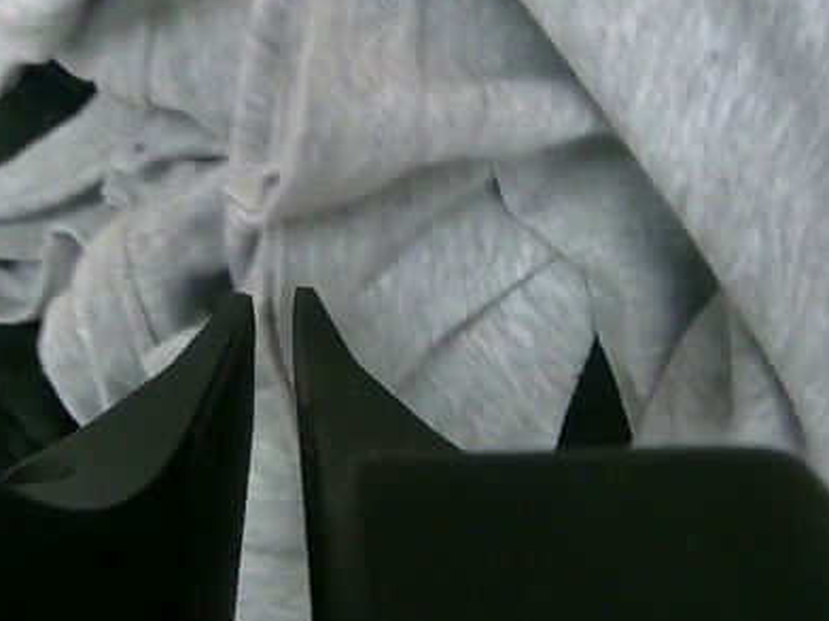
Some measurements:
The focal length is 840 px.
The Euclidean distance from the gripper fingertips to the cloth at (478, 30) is 60 mm.
